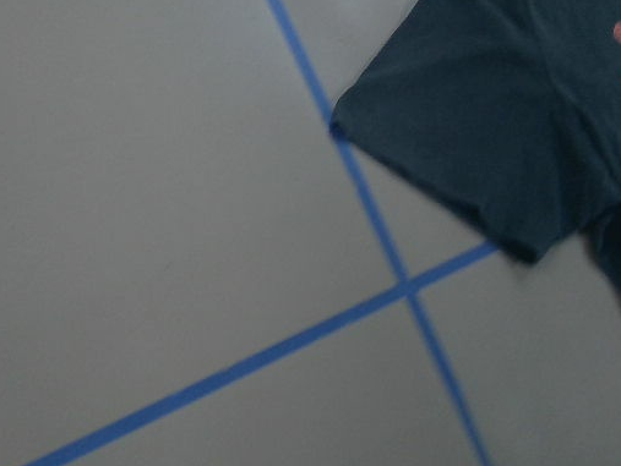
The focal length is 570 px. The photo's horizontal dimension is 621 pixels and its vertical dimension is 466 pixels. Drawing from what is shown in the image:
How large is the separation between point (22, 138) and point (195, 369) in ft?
0.62

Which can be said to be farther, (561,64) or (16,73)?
(561,64)

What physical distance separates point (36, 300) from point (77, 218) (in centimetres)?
5.7

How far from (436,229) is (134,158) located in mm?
219

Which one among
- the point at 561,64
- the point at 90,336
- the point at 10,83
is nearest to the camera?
the point at 90,336

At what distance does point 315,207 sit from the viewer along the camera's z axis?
1.314 feet

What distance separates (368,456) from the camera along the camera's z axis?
370 millimetres

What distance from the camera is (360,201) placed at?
409 millimetres

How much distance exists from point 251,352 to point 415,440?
0.404 feet

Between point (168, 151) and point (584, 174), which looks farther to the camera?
point (584, 174)

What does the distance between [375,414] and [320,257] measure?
4.31 inches

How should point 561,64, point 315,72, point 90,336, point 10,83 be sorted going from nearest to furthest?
point 90,336, point 10,83, point 315,72, point 561,64

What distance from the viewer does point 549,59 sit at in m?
0.47

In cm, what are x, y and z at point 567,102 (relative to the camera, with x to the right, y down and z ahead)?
(20.8, -10.6, 46.1)

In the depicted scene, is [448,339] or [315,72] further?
[315,72]

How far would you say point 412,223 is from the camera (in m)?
0.41

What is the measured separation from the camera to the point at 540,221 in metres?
0.43

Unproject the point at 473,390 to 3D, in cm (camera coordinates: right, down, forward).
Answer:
(11.2, 10.8, 39.4)

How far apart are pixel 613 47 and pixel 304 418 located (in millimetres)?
404

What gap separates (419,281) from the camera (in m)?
0.40

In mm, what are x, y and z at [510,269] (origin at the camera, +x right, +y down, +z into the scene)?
(147, 27, 422)

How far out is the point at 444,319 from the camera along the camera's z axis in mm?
402

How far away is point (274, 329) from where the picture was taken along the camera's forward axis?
0.38 m
